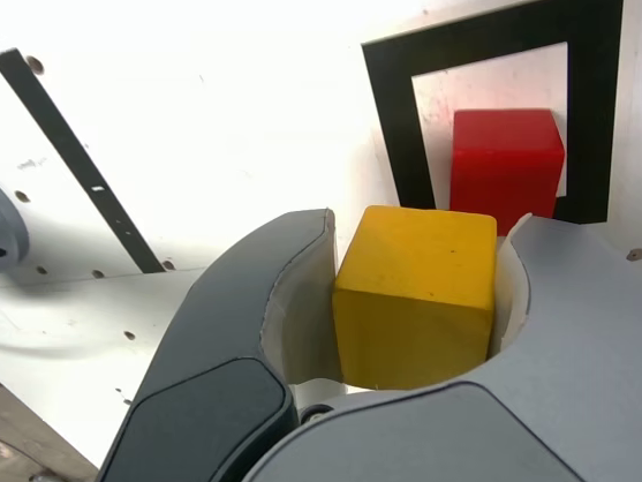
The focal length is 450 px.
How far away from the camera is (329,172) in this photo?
23.4 cm

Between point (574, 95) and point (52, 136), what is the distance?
27.1cm

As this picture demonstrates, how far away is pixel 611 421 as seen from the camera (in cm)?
5.4

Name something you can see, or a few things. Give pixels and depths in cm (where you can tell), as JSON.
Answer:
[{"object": "yellow cube", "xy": [416, 294]}, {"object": "red cube", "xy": [506, 166], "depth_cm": 16.8}]

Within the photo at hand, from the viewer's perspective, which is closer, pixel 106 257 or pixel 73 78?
pixel 73 78

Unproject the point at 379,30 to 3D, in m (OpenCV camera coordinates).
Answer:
(0.025, -0.087, 0.188)

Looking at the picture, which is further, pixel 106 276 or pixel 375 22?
pixel 106 276

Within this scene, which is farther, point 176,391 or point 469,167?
point 469,167

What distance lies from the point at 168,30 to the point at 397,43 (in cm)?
10.4

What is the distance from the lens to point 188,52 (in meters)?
0.21

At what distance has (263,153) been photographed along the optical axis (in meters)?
0.24

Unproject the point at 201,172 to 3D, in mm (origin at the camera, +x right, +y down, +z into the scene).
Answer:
(-66, -38, 253)

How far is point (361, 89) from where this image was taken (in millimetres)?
204

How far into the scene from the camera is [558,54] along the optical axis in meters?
0.18

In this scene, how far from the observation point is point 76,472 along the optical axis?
276.3cm

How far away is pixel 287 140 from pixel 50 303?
0.27 metres

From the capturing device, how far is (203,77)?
0.22 m

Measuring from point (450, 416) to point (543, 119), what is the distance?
6.44 inches
